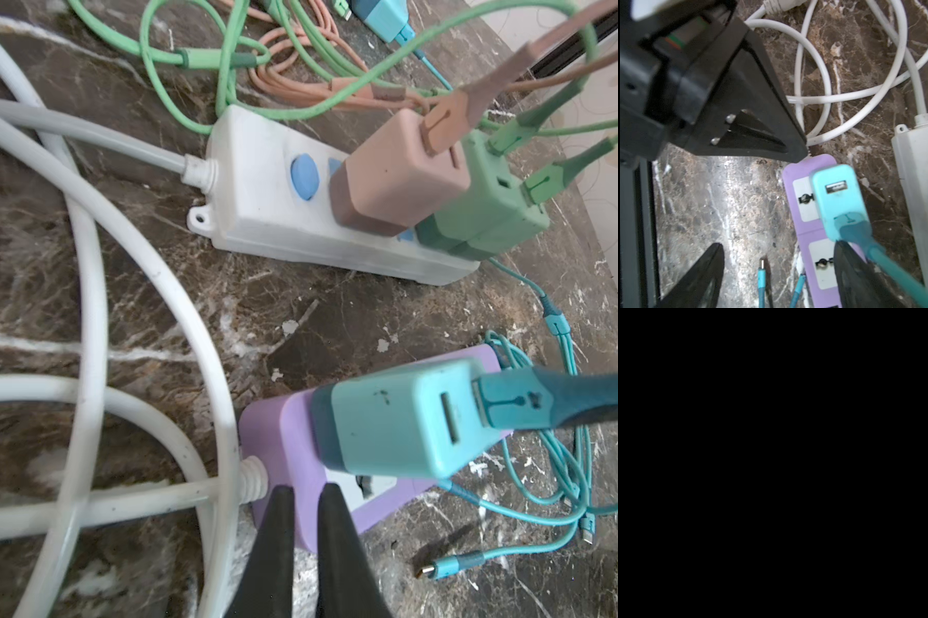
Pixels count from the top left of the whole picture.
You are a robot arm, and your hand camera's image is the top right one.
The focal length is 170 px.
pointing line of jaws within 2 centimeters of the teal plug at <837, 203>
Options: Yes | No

No

